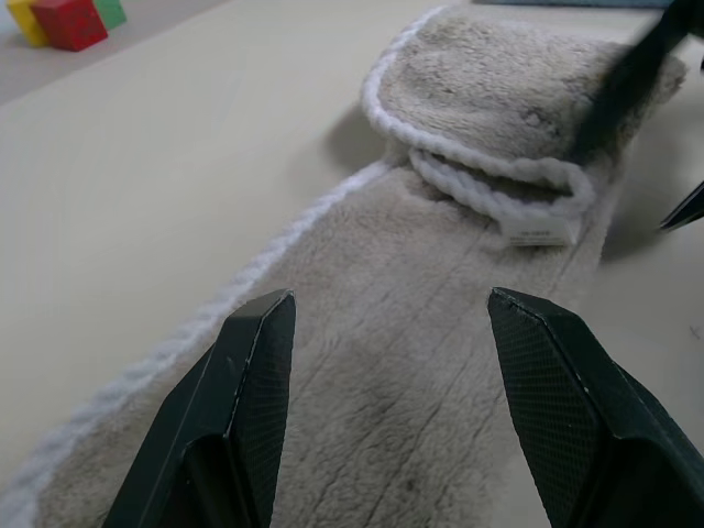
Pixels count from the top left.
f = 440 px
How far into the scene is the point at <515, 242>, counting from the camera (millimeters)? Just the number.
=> 168
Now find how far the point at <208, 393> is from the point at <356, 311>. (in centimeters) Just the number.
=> 9.1
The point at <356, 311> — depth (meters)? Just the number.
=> 0.152
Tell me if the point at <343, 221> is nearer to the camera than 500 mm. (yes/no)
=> yes
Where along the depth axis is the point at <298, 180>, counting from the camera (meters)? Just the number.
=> 0.219
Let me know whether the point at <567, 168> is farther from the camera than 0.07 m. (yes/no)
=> yes
